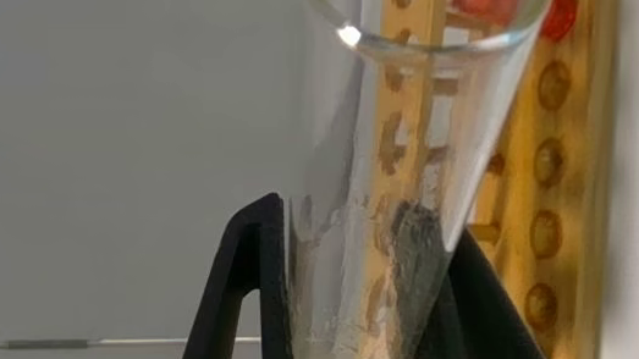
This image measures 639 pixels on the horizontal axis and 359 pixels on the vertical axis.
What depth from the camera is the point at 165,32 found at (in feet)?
1.522

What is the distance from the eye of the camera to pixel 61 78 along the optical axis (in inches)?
17.18

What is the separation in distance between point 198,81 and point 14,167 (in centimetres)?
11.8

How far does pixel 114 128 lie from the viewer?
1.471 feet

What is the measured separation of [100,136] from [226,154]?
0.077 metres

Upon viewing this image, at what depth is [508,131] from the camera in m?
0.344

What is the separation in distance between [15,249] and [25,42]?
0.113 m

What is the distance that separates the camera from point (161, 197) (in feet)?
1.509

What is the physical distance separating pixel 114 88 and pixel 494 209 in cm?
22.7

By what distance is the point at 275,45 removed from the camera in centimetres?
49.6

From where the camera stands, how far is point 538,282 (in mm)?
322

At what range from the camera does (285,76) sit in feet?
1.633

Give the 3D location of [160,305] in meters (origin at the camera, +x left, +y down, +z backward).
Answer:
(0.095, 0.075, -0.458)

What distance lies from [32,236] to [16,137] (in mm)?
55

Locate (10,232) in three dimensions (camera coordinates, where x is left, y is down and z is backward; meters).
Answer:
(0.169, 0.029, -0.420)

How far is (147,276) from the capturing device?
1.492 feet

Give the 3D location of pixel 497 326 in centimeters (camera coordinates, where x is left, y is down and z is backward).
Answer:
(-2.3, 1.9, -10.1)
